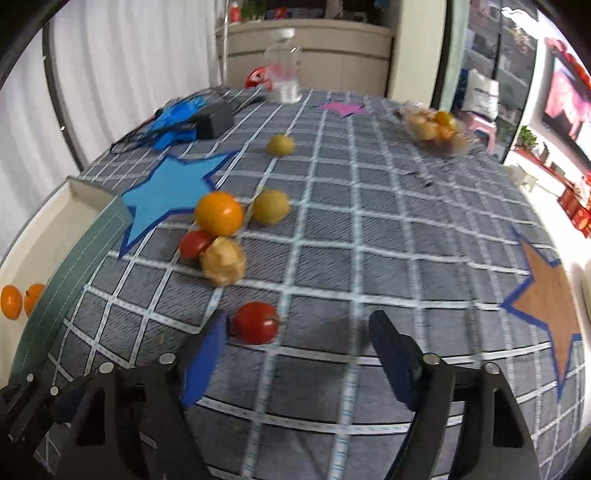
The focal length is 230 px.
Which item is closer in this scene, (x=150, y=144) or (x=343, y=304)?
(x=343, y=304)

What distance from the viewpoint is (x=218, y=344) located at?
0.10m

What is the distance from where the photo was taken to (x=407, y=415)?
0.290ft

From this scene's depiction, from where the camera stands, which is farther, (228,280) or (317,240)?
(317,240)

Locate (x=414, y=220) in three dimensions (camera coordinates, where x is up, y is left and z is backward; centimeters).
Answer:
(2.7, -9.9, -17.5)

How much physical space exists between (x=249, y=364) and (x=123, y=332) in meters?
0.09

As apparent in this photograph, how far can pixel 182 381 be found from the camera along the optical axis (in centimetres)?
6.2

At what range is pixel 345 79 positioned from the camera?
112.2cm

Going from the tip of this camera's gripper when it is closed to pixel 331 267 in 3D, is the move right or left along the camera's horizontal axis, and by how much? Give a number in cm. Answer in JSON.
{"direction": "right", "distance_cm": 2.1}

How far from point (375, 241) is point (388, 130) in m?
0.24

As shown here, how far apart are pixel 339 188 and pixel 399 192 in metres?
0.06

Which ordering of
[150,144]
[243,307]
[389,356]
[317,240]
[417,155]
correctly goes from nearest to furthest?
[389,356] < [243,307] < [317,240] < [417,155] < [150,144]

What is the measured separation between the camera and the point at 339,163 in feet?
0.74

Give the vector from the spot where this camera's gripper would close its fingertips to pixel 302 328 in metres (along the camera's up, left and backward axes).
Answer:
(-0.006, -0.001, 0.007)

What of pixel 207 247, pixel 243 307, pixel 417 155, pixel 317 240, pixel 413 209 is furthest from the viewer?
pixel 417 155

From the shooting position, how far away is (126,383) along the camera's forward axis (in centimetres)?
5.5

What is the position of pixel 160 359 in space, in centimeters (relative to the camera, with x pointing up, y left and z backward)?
(-4.0, 5.2, -6.8)

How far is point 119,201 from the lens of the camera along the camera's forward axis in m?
0.15

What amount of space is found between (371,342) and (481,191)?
253 mm

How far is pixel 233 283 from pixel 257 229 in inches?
1.86

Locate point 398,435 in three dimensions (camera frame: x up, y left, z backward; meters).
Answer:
(-0.095, -0.052, -0.082)

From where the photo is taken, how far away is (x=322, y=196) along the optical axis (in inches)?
7.54

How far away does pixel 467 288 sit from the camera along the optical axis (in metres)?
0.13

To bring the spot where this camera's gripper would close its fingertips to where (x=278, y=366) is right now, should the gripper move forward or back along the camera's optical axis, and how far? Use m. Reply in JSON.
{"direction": "back", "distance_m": 0.021}

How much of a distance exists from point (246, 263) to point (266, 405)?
90 millimetres

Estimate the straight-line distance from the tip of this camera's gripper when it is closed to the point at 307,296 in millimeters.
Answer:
12

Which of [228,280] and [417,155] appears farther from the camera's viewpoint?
[417,155]
